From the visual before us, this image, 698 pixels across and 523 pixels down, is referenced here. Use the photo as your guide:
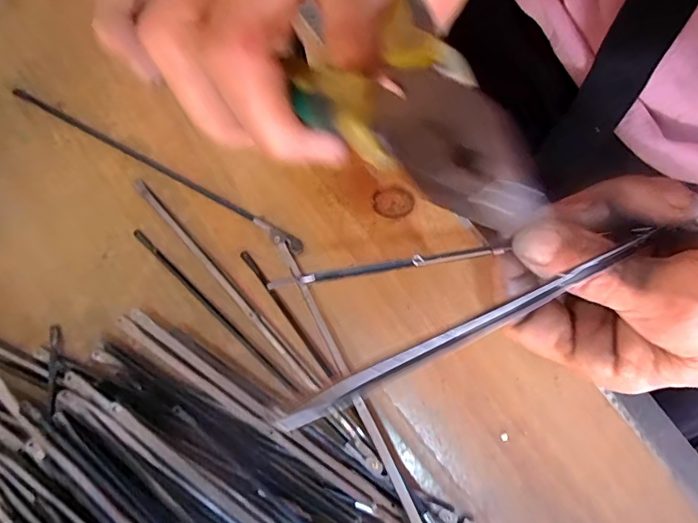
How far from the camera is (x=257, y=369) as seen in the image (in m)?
0.224

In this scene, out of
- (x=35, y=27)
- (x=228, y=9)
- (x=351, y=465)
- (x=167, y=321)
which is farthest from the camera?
(x=35, y=27)

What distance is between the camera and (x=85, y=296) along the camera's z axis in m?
0.238

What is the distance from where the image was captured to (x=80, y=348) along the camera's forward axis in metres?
0.234

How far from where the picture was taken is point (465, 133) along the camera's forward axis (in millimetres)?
87

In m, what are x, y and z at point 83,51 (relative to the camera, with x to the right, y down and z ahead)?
(-0.141, -0.113, 0.264)

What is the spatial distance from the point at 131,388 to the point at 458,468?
0.508ft

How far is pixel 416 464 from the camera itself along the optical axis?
0.215 m

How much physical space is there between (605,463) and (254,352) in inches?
6.87

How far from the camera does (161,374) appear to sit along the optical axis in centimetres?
22.6

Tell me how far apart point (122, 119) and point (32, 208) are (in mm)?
62

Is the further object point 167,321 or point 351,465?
point 167,321

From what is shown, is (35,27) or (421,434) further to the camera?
(35,27)

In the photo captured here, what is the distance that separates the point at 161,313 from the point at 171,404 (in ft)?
0.144

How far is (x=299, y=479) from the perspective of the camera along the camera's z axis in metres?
0.211

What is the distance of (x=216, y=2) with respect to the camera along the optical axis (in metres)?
0.135

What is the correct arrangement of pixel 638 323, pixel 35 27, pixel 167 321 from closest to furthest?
pixel 638 323
pixel 167 321
pixel 35 27

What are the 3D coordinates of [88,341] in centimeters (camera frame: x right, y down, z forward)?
(-12.3, 3.8, 23.4)

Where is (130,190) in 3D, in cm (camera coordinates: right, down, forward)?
(-10.9, -3.6, 24.6)

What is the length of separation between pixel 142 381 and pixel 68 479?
0.045 metres

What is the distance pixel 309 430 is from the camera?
0.213m

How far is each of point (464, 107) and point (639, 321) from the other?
4.23 inches
